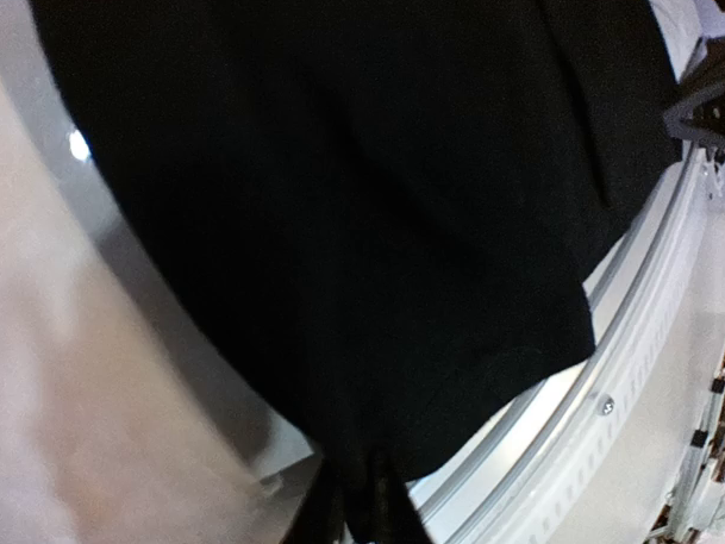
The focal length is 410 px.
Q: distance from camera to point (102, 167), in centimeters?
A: Point (102, 167) sits about 6 cm away.
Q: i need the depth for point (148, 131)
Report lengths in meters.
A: Point (148, 131) sits about 0.06 m away.
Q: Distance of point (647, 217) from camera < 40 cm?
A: yes
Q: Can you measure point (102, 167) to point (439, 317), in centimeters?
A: That's roughly 9 cm.
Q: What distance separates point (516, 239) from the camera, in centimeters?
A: About 12 cm.
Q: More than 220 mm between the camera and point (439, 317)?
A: no
